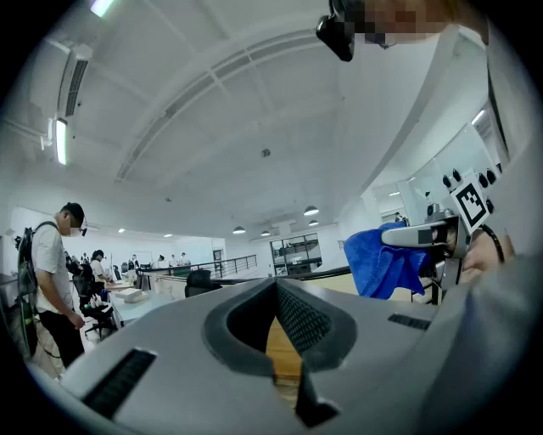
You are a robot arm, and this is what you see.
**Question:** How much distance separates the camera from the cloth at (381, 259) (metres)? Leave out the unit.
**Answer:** 0.14

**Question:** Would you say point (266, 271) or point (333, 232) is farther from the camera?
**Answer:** point (266, 271)

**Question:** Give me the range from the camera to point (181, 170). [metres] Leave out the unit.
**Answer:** 2.86

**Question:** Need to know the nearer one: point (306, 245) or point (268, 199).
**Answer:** point (268, 199)

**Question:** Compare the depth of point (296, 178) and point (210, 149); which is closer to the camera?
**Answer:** point (210, 149)

